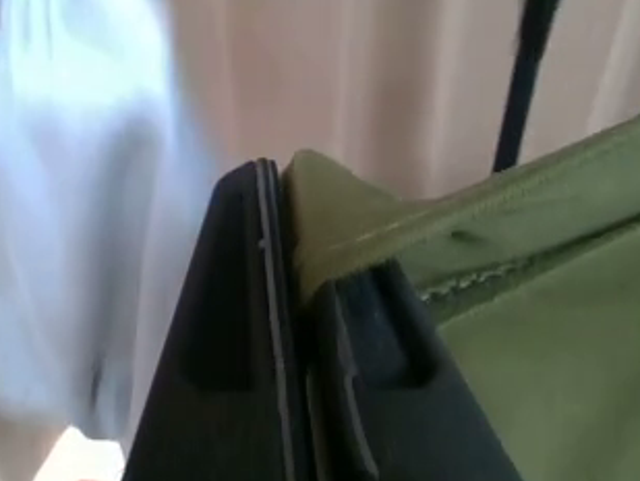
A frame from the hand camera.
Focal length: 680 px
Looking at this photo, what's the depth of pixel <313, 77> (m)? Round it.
Depth: 0.73 metres.
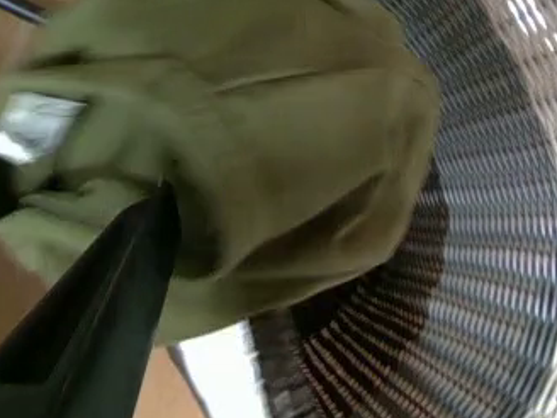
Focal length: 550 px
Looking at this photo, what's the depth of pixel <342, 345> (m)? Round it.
Depth: 0.64 metres.
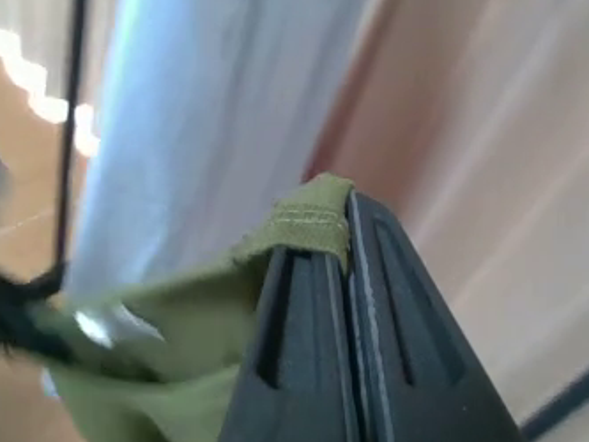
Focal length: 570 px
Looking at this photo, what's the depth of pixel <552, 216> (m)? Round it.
Depth: 0.66 metres.
